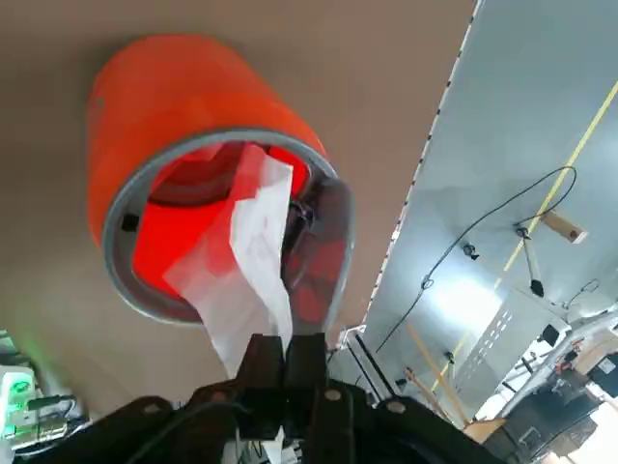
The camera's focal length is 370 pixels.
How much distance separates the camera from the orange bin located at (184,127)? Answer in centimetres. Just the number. 20.7
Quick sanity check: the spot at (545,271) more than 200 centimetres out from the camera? yes
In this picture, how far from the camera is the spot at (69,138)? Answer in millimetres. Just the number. 355
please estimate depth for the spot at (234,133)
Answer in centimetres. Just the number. 20.7
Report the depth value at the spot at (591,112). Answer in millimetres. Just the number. 1962
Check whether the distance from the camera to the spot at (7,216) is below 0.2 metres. no
